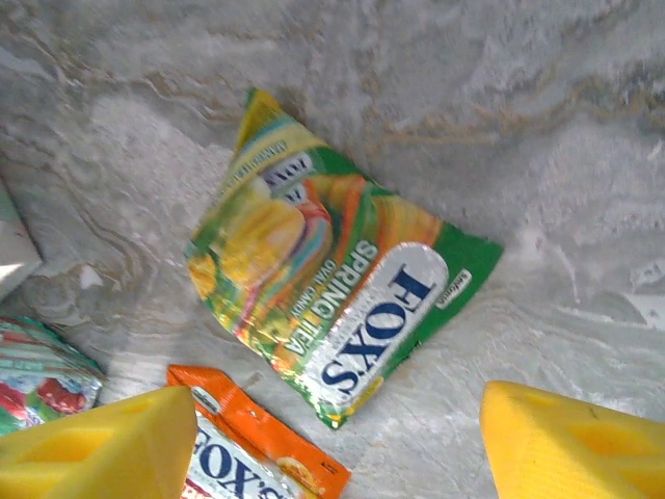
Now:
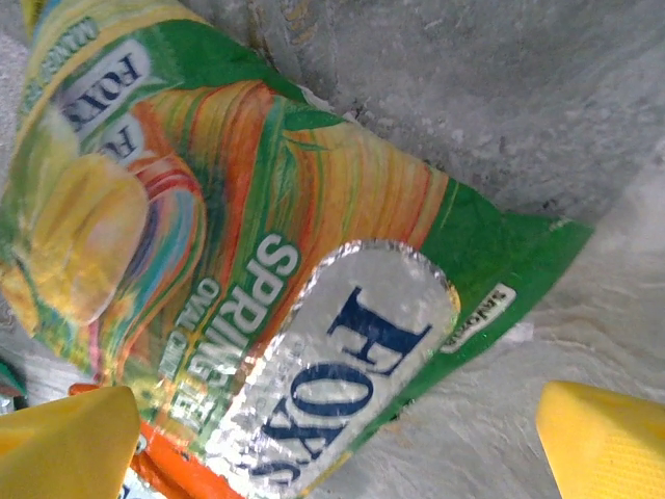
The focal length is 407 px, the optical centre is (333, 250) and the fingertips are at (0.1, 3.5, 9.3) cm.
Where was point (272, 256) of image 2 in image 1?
[364, 250]
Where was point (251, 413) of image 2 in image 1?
[341, 334]
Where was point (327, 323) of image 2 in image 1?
[388, 281]
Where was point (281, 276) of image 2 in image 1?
[367, 259]
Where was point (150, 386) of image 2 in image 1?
[280, 325]
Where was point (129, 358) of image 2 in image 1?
[273, 306]
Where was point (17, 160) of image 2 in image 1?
[227, 200]
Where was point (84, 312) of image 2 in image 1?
[252, 279]
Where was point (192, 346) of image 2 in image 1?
[317, 294]
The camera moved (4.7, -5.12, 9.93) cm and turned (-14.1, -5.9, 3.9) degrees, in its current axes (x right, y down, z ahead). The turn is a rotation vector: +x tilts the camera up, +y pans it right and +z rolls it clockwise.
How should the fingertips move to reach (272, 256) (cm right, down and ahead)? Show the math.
Match in image 1: (364, 250)
Lens distortion: small
With the camera's turn undone = (364, 250) rotated by (14.1, 5.9, -3.9) degrees = (405, 143)
Disparity in x = 405 - 272 = 133 px
Pixels from centre = 405 - 333 = 72 px
Depth = (focal length * move right - pixels from centre * move ahead) / disparity = (407 * 4.7 - 72 * 9.93) / 133 = (1912.9 - 714.96) / 133 = 1197.94 / 133 = 9.0 cm
Right of the camera = (x - centre x) * depth / focal length = (272 - 333) * 9.0 / 407 = -1.3 cm
Down from the camera = (y - centre y) * depth / focal length = (256 - 250) * 9.0 / 407 = 0.1 cm
Offset = (right, down, depth) - fingertips = (-1.3, 0.1, 9.0) - (0.1, 3.5, 9.3) = (-1.4, -3.4, -0.3) cm
Is that point where the fingertips would close? no
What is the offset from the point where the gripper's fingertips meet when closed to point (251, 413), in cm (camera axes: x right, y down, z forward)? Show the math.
Match in image 1: (341, 334)
Lens distortion: small
With the camera's turn undone = (341, 334) rotated by (14.1, 5.9, -3.9) degrees = (385, 231)
Disparity in y = 231 - 413 = -182 px
Pixels from centre = 231 - 250 = -19 px
Depth = (focal length * move down - pixels from centre * move ahead) / disparity = (407 * (-5.12) - (-19) * 9.93) / (-182) = (-2083.84 - (-188.67)) / (-182) = -1895.17 / (-182) = 10.4 cm
Right of the camera = (x - centre x) * depth / focal length = (251 - 333) * 10.4 / 407 = -2.1 cm
Down from the camera = (y - centre y) * depth / focal length = (413 - 250) * 10.4 / 407 = 4.2 cm
Offset = (right, down, depth) - fingertips = (-2.1, 4.2, 10.4) - (0.1, 3.5, 9.3) = (-2.2, 0.7, 1.1) cm
Is that point where the fingertips would close? maybe
